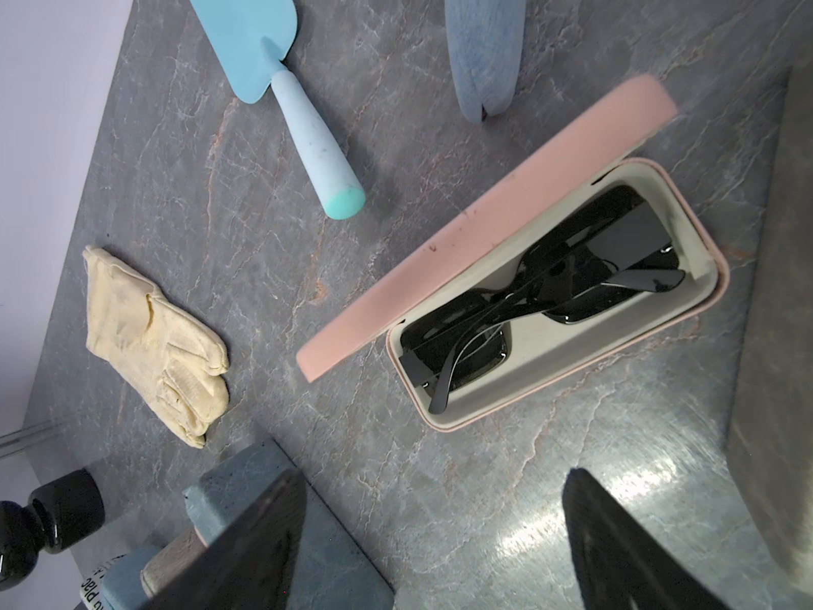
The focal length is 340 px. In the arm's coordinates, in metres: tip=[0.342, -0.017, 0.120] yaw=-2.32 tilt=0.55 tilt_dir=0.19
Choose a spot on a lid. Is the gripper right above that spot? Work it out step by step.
Lid: at (613, 128)
Where the gripper would land: (517, 367)
Gap right in the image ≈ 0.037 m
Gap up in the image ≈ 0.092 m
Image right, in the arm's axes = (cos(yaw), sin(yaw)) = (cos(-2.32), sin(-2.32)) = (-0.681, -0.732)
Image up, in the arm's axes = (-sin(yaw), cos(yaw)) = (0.732, -0.681)
Move = gap right · image right + gap up · image up = 0.037 · (-0.681, -0.732) + 0.092 · (0.732, -0.681) = (0.042, -0.090) m
Target = tip + move = (0.342, -0.017) + (0.042, -0.090) = (0.384, -0.107) m
Length of the move = √(0.042² + (-0.090)²) = 0.099 m
Lined up (within 0.02 m)? 0.099 ≥ 0.02, so no
